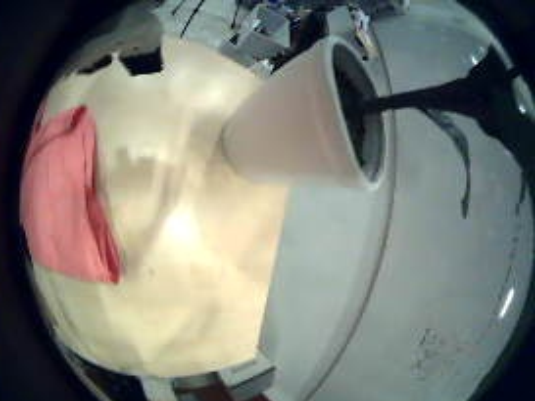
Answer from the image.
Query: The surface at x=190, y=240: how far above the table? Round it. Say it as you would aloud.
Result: zero inches
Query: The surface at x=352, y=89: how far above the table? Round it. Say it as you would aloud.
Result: seven inches
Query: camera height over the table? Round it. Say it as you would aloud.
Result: ten inches
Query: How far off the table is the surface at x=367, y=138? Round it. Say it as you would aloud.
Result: seven inches
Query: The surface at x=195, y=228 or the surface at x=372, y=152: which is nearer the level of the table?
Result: the surface at x=195, y=228
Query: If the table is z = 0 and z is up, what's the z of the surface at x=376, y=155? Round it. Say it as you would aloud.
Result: eight inches
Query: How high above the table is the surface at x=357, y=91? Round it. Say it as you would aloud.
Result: eight inches
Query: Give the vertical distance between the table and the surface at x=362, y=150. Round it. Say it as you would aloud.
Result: seven inches
